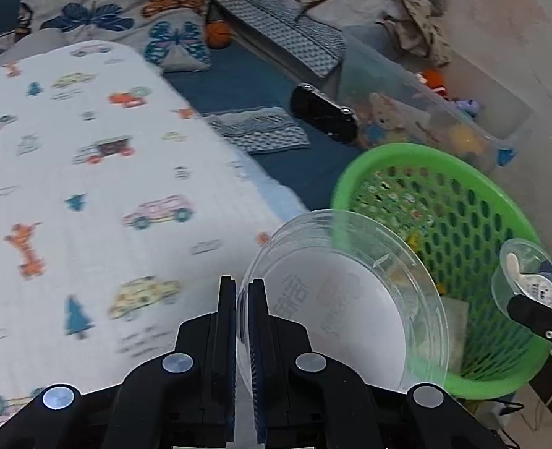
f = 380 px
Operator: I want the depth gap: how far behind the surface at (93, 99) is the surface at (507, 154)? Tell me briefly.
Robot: 12.3 inches behind.
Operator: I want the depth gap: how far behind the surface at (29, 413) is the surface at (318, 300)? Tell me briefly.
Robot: 4.2 inches behind.
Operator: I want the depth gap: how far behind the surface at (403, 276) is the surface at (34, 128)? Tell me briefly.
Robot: 5.3 inches behind.
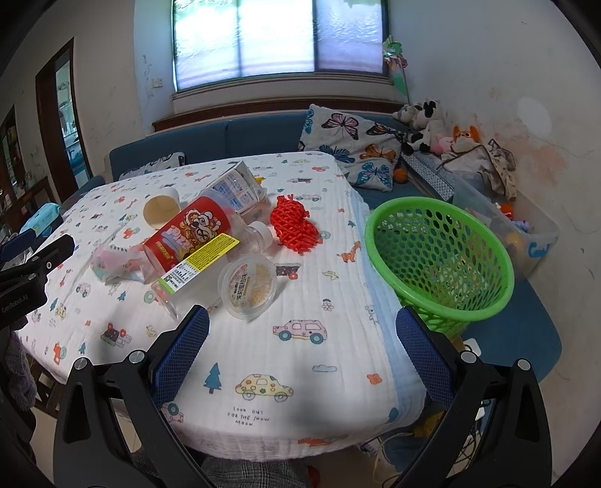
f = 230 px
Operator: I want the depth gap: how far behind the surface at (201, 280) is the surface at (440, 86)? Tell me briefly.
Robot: 30.4 inches behind.
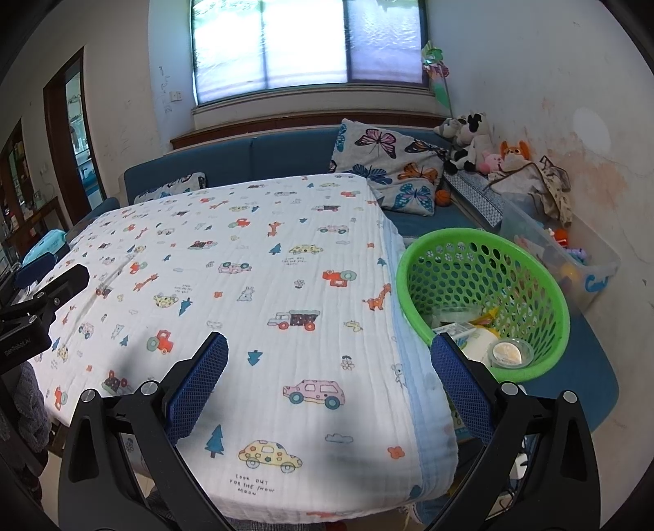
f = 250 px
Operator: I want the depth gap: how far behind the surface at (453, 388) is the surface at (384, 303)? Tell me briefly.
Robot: 8.0 inches behind.
